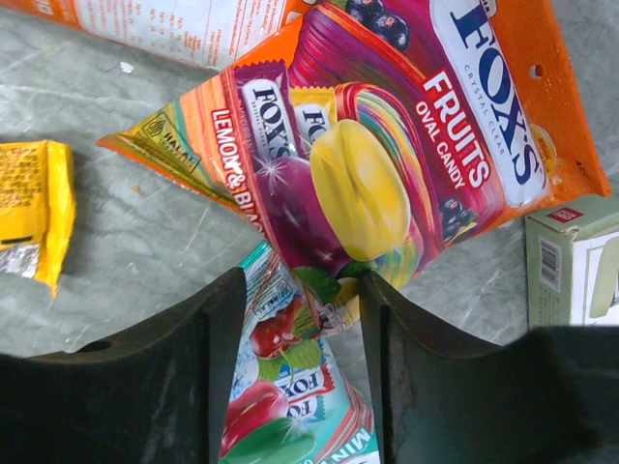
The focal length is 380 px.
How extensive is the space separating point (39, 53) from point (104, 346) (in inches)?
4.91

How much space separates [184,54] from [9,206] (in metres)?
0.086

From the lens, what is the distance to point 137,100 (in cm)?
14.9

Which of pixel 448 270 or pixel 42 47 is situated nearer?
pixel 42 47

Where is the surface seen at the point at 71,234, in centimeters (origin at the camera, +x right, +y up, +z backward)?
(-10.0, -0.2, -15.3)

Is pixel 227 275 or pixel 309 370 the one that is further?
pixel 309 370

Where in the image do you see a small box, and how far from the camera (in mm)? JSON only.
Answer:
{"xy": [572, 261], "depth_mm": 190}

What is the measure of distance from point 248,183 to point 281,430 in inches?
5.17

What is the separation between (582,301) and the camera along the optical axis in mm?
203

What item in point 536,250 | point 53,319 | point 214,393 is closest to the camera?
point 214,393

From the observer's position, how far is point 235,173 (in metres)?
0.115

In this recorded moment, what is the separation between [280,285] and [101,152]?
0.097 metres

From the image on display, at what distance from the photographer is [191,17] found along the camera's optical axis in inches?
4.76

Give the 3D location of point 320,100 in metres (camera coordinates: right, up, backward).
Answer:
(0.001, 0.042, -0.123)

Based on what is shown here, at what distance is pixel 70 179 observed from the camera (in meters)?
0.145

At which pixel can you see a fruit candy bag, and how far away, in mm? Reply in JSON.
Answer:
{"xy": [406, 145], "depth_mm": 135}

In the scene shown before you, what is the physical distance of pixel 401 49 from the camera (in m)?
0.131

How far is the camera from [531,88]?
0.161 metres

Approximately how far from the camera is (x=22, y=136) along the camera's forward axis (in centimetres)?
14.6
